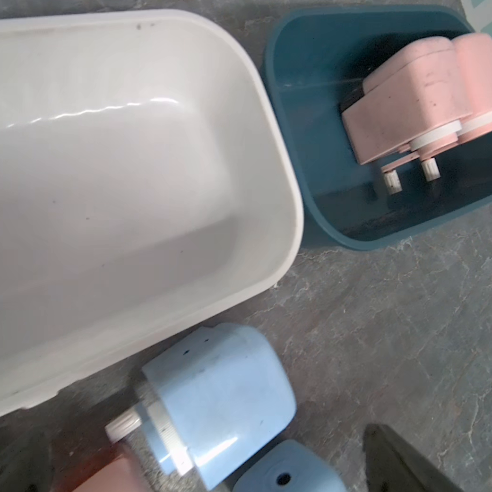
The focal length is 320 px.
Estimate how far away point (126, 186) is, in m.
0.227
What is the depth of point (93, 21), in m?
0.168
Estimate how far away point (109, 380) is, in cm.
21.2
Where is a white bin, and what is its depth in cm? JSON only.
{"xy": [40, 189], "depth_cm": 20.8}
